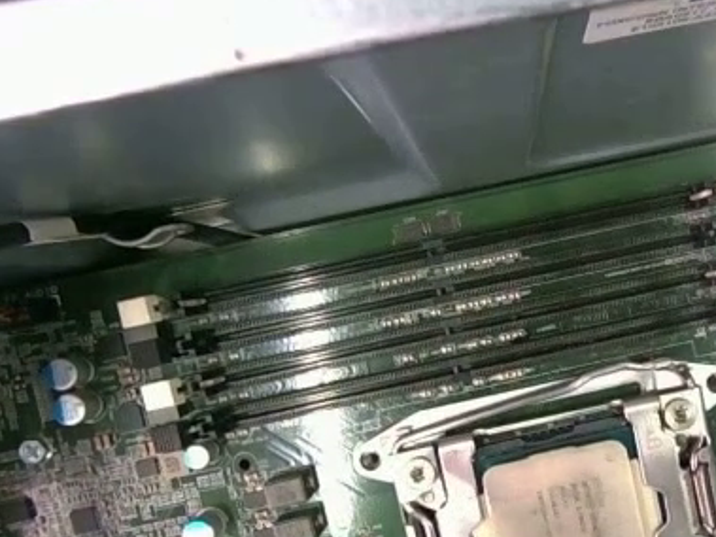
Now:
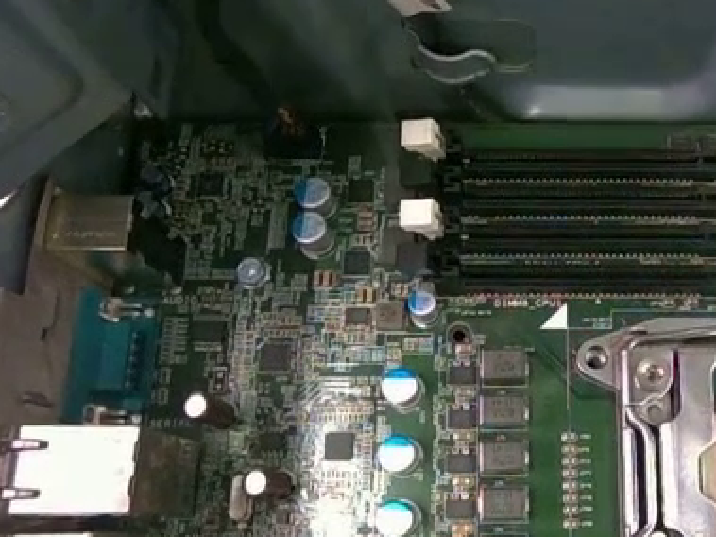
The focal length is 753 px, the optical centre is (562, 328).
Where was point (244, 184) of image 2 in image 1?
out of view
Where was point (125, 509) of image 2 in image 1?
out of view
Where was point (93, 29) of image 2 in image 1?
out of view
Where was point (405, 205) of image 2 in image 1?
[145, 390]
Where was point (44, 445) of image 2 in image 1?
out of view
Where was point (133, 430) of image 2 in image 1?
out of view
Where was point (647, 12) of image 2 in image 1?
[312, 178]
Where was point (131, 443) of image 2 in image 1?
out of view
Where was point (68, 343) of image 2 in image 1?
out of view
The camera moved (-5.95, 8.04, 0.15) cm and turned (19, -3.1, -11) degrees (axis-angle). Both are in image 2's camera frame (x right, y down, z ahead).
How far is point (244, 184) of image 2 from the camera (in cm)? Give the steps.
Match in image 1: out of view, so can't triangulate
Estimated depth ≈ 18.6 cm
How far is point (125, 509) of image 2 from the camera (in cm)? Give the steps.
Match in image 1: out of view, so can't triangulate
Estimated depth ≈ 13.7 cm
